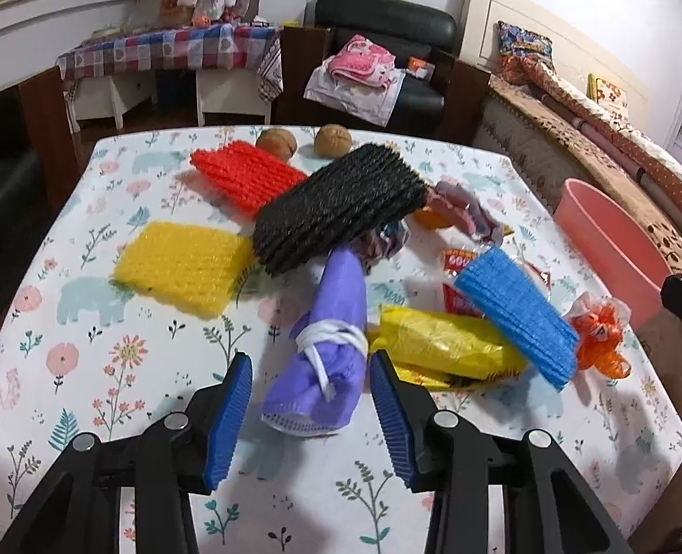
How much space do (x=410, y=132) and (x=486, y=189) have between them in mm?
1132

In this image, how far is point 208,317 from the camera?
0.167 metres

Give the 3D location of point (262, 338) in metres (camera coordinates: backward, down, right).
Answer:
(-0.164, 0.032, -0.041)

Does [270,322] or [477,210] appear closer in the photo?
[270,322]

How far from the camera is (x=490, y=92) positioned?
1145mm

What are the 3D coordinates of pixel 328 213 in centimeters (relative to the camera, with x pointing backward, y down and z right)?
(-16.7, -3.3, -0.6)

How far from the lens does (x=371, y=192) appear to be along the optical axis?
0.552ft

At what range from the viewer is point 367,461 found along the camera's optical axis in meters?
0.129

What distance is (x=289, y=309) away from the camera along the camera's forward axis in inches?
7.14

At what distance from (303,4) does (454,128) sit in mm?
1147

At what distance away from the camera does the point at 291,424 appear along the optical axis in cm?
11.8

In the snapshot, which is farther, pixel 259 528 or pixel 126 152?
pixel 126 152

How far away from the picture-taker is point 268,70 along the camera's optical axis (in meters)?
1.156

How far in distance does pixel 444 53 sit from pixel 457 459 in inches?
65.19

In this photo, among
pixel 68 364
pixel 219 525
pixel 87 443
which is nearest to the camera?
pixel 87 443

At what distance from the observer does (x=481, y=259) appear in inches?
6.94

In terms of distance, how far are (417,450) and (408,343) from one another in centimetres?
8.6

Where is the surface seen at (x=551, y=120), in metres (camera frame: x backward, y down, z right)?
(-0.873, -0.545, 0.759)

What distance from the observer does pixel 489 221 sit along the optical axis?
223 millimetres

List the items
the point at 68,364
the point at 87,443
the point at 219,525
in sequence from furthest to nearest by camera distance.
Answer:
the point at 68,364
the point at 219,525
the point at 87,443

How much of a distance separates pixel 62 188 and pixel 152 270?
38.26 inches

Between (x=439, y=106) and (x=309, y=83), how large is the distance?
56.1cm

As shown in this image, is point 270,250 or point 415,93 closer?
point 270,250
